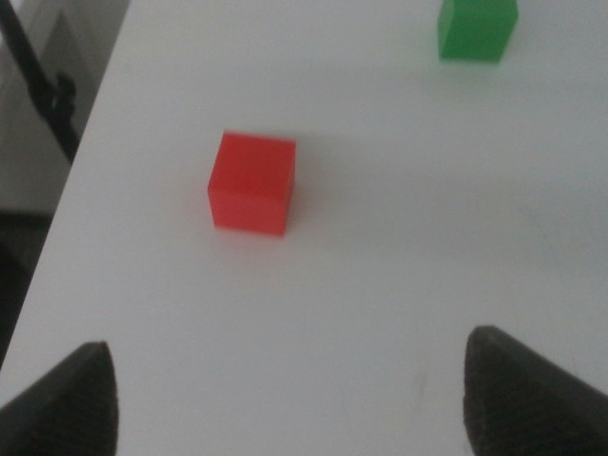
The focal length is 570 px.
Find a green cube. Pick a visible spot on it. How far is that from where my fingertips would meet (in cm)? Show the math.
Where the fingertips would meet: at (301, 368), depth: about 11.9 cm
Green cube: at (475, 29), depth: about 45.0 cm
Ahead = object depth - fingertip depth = 45.0 - 11.9 = 33.1 cm
Right of the fingertips: about 14.6 cm
Down from the fingertips: about -18.6 cm
Distance = sqrt(ahead^2 + right^2 + down^2) = sqrt(33.1^2 + 14.6^2 + (-18.6)^2) = 40.7 cm
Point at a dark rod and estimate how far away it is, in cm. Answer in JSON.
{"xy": [32, 63], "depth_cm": 48.5}
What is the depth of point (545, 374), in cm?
9.2
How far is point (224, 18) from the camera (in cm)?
51.3
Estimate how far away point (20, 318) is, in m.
0.374
